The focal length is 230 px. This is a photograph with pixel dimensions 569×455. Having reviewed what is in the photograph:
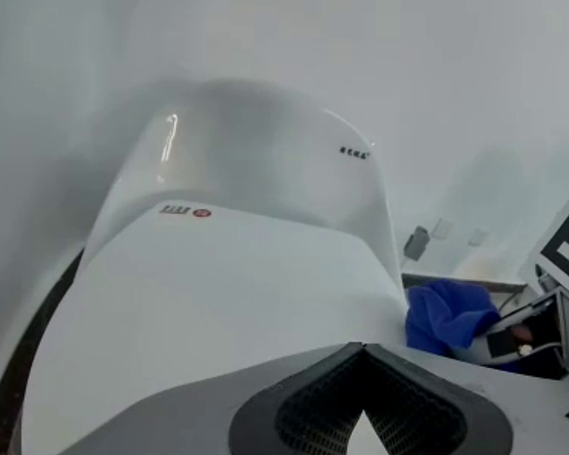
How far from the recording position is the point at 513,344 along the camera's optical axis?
0.102 meters

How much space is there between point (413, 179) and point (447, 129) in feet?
0.682

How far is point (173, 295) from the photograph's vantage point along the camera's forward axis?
221 mm

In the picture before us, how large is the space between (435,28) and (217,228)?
74.5 centimetres

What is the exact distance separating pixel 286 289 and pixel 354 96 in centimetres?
55.9

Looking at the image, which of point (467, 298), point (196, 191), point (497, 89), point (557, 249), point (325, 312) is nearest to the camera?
point (557, 249)

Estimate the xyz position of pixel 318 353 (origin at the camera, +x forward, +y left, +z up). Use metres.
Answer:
(0.094, -0.013, -0.056)

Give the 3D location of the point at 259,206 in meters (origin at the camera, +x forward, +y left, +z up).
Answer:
(0.375, 0.040, 0.032)

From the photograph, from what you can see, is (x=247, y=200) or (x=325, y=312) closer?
(x=325, y=312)

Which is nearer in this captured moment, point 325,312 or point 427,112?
point 325,312

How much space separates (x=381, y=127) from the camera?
61.0 centimetres

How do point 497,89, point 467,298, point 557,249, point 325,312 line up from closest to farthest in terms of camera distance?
1. point 557,249
2. point 467,298
3. point 325,312
4. point 497,89

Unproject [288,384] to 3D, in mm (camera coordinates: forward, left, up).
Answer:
(71, 1, -53)

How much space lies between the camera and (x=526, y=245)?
858 mm

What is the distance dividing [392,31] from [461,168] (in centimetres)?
52.9

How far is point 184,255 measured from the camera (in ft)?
0.836

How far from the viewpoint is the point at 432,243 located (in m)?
0.852

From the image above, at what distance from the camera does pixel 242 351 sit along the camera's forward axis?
203 millimetres

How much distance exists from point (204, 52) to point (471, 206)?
1.069 m

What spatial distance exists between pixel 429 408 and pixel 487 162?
0.972 m

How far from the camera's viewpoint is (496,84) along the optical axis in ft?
1.590

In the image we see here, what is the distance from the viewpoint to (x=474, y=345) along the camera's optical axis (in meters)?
0.131

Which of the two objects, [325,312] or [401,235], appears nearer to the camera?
[325,312]
